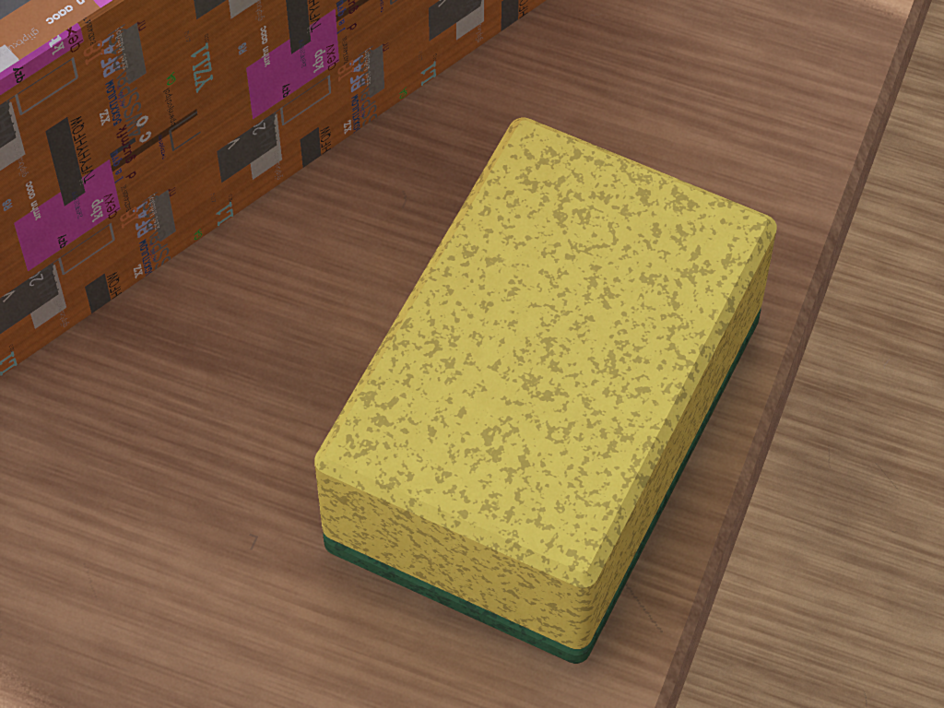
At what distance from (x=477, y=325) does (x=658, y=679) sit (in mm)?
75

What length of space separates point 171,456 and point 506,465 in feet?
0.259

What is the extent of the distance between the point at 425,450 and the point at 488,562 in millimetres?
23

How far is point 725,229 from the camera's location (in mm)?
491

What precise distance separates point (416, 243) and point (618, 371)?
7.5 cm

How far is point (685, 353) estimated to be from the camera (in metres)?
0.478

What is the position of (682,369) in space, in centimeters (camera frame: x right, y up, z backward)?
(3.9, -0.3, -47.6)

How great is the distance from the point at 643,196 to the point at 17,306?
124mm

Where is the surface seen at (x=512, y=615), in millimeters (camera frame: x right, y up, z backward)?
(7, -49, -481)

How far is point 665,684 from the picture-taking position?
1.596 feet

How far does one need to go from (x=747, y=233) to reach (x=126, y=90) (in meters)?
0.120

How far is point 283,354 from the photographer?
52.1cm

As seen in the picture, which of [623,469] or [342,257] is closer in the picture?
[623,469]

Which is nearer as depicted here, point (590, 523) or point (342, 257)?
point (590, 523)

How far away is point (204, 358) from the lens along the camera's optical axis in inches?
20.51

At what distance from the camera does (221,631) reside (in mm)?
491

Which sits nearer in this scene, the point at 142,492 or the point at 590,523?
the point at 590,523

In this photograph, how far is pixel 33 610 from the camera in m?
0.494

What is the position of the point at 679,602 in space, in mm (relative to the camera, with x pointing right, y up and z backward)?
(40, -48, -495)

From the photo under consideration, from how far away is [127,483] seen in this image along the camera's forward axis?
1.663 feet

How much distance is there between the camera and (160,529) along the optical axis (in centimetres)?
50.2
